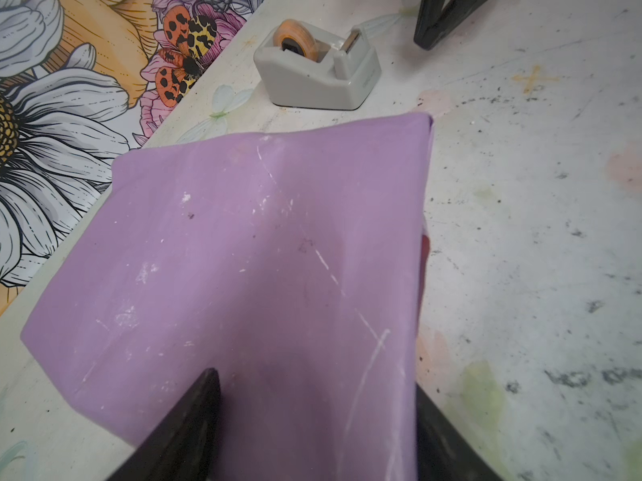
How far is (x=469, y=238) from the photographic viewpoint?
0.163m

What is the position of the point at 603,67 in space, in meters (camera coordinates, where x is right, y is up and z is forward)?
(0.179, 0.103, 0.179)

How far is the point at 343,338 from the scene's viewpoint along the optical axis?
0.261 ft

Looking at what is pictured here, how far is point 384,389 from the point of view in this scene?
6.9cm

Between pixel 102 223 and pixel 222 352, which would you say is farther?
pixel 102 223

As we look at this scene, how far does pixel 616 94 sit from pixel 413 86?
0.404ft

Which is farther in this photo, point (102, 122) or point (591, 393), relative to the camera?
point (102, 122)

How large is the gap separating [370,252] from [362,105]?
0.655ft

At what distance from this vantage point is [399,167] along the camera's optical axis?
10.1cm

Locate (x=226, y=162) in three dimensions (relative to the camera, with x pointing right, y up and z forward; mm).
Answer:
(-51, 40, 143)

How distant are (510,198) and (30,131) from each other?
1.661ft

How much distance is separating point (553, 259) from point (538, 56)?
0.490 ft

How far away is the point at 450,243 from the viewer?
166 mm

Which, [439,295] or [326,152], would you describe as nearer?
[326,152]

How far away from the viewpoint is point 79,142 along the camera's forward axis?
35.3 cm

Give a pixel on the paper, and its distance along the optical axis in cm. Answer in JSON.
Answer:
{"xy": [263, 249], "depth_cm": 11.2}

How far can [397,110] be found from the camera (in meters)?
0.228

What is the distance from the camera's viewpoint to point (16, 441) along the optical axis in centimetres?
22.1
